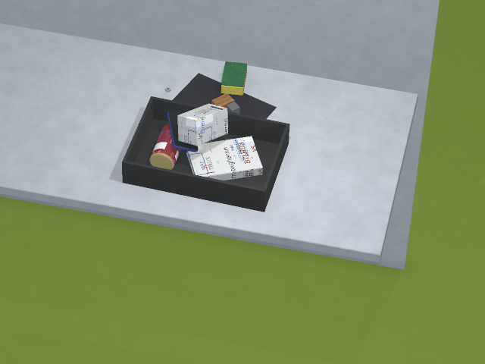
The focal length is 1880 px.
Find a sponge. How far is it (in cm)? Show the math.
Pixel: (233, 78)
Edge pixels: (222, 77), (245, 79)
Size in the image = sqrt((245 - 222)^2 + (79 - 77)^2) = 23 px
Real size ≈ 6.2 cm
Depth = focal length * real size / size in the image = 1880 * 6.2 / 23 = 506.8 cm
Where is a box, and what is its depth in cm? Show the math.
Pixel: (202, 124)
Edge pixels: (178, 134), (227, 115)
Size in the image = sqrt((227 - 178)^2 + (134 - 115)^2) = 53 px
Real size ≈ 13.8 cm
Depth = focal length * real size / size in the image = 1880 * 13.8 / 53 = 489.5 cm
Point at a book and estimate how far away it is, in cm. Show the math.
Pixel: (226, 159)
Edge pixels: (190, 165), (258, 155)
Size in the image = sqrt((258 - 190)^2 + (165 - 155)^2) = 69 px
Real size ≈ 18.0 cm
Depth = focal length * real size / size in the image = 1880 * 18.0 / 69 = 490.4 cm
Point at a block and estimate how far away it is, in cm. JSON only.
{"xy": [223, 100], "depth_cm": 507.7}
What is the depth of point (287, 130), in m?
4.93
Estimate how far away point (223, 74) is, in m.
5.13
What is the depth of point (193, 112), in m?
4.87
